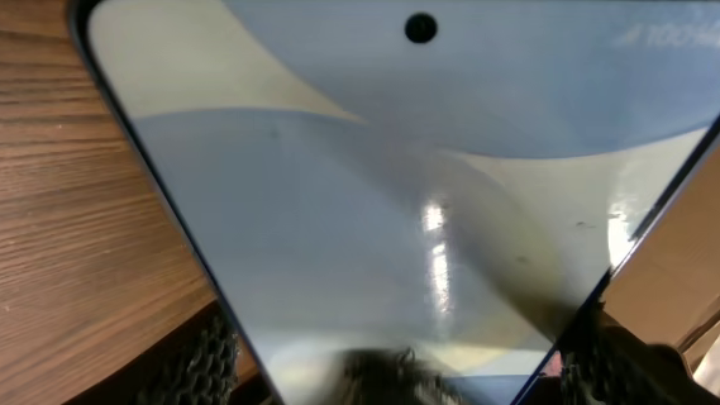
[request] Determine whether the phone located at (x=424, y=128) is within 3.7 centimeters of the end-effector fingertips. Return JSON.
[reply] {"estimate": false}
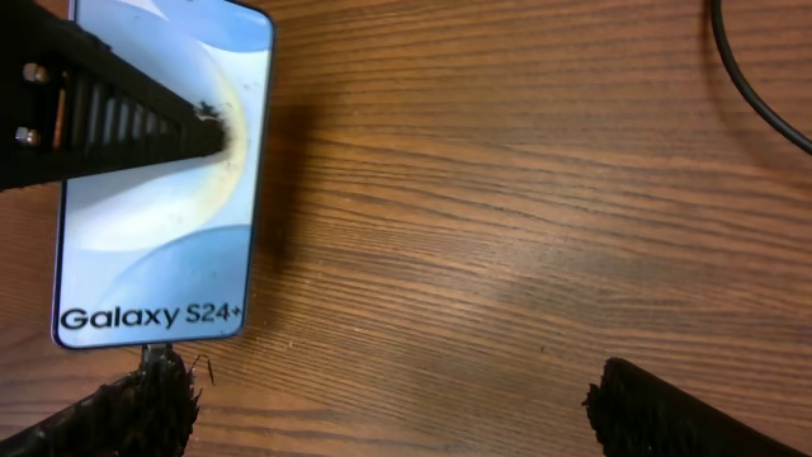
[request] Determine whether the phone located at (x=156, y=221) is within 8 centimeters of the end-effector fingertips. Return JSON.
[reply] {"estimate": false}
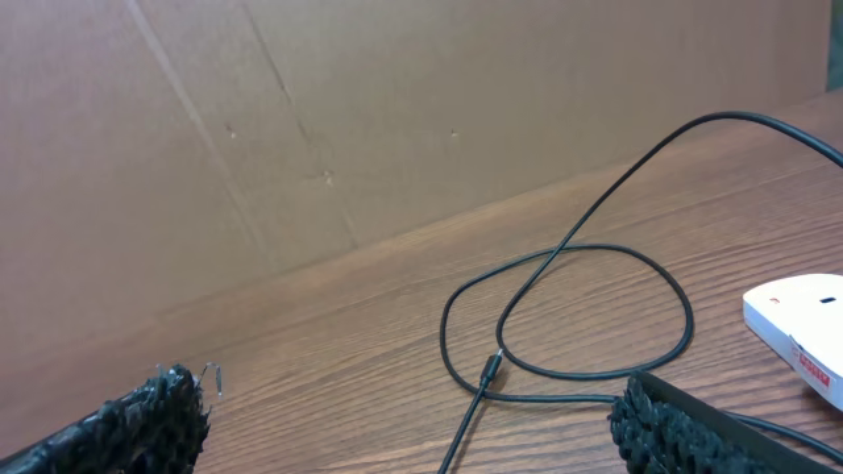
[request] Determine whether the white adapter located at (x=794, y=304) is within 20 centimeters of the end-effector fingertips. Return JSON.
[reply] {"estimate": false}
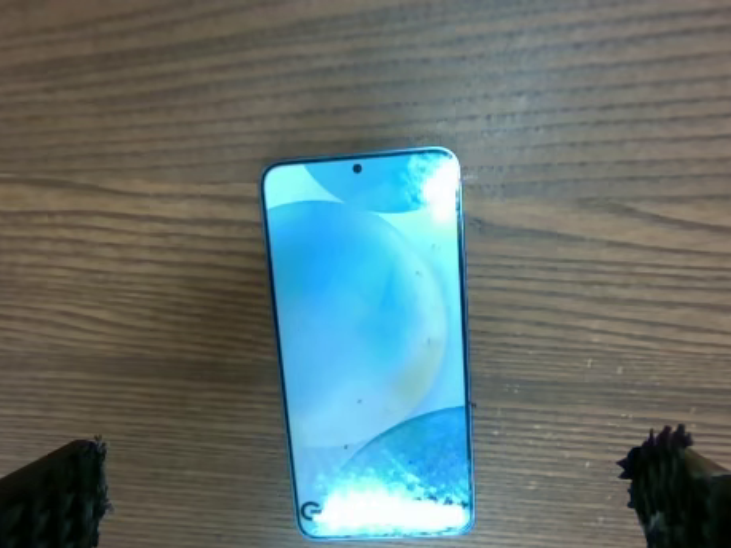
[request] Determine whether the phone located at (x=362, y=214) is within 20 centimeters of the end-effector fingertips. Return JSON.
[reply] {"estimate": true}
